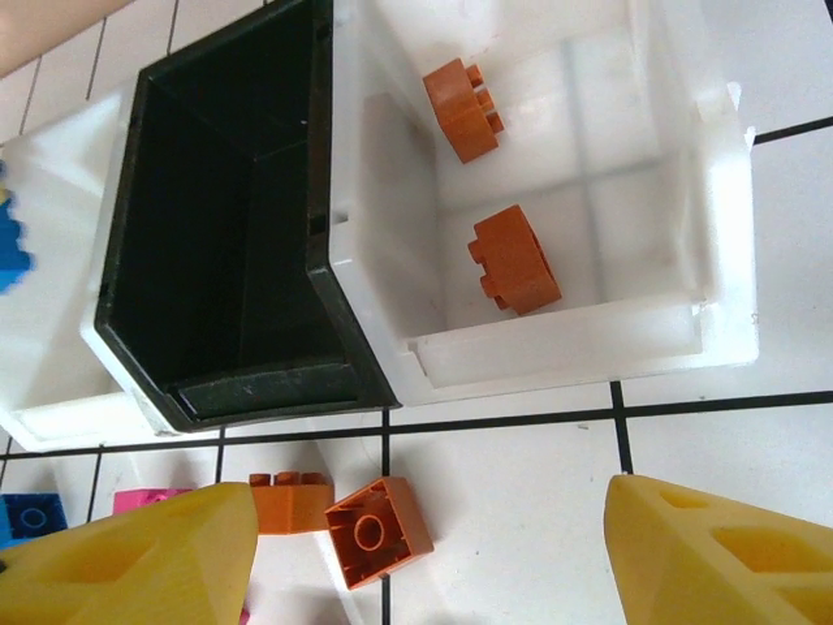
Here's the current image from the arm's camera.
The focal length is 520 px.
If the two vertical halves of the frame changed places, would the orange-brown brick seen at (290, 504) be found to the left of the centre line? no
Which direction, left or right, do you sweep the orange-brown brick seen at (290, 504) to get it closer to the gripper, as the camera sees it? right
Ranked by vertical place in the image, with rank 1 nearest the top edge, which of the orange-brown brick seen at (290, 504) or the orange lego seen at (466, 116) has the lower-numbered rank? the orange lego
